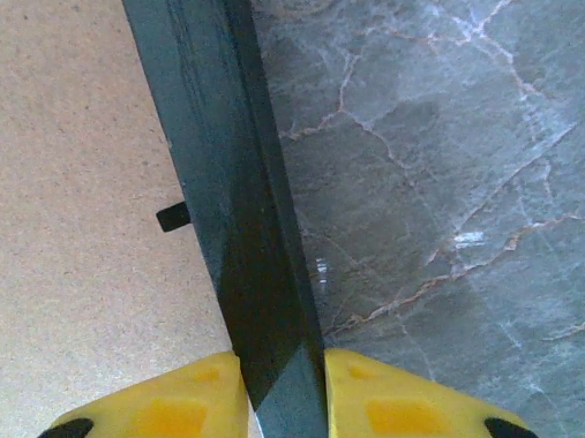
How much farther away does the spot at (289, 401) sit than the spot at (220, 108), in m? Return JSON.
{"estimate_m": 0.025}

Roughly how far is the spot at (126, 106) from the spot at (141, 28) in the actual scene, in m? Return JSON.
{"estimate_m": 0.017}

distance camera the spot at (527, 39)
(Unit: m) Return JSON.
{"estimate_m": 0.072}

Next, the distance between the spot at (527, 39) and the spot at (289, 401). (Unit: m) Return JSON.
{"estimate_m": 0.081}

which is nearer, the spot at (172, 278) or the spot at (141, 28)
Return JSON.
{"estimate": "spot at (141, 28)"}

